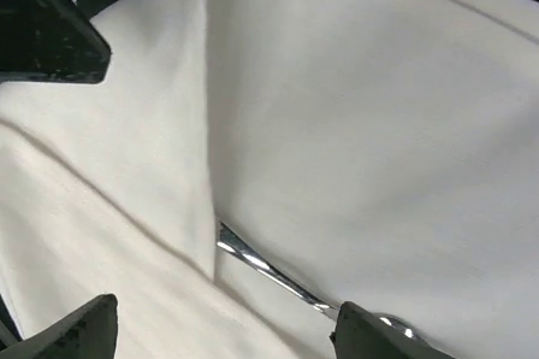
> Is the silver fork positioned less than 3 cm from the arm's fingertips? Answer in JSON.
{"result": false}
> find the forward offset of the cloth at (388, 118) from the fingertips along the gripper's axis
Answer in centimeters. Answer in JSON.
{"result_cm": 7}
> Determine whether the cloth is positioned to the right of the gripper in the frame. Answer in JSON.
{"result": true}
